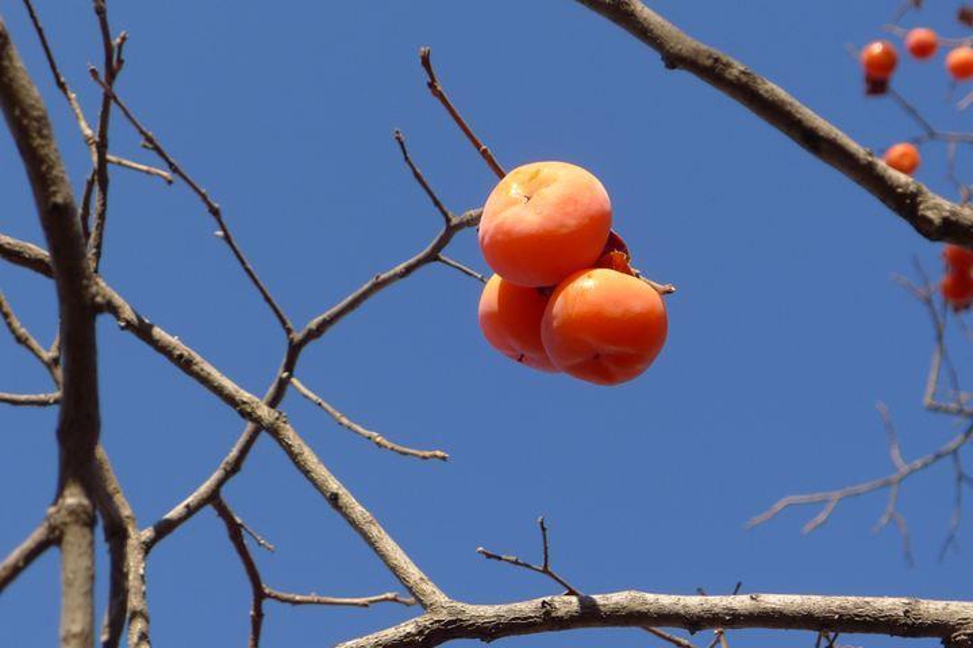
the persimmon at (x=545, y=223), width
In centimeters, please. Answer: 6.8 cm
Let me know the depth of the bare tree branch at (x=284, y=371). In centimeters, please. Answer: 83.3 cm
What does the cluster of persimmon at (x=565, y=278) measure lengthwise in centimeters? Answer: 11.8 cm
What's the distance to the cluster of persimmon at (x=565, y=278) from the camera position in centimeters? Answer: 77.6 cm
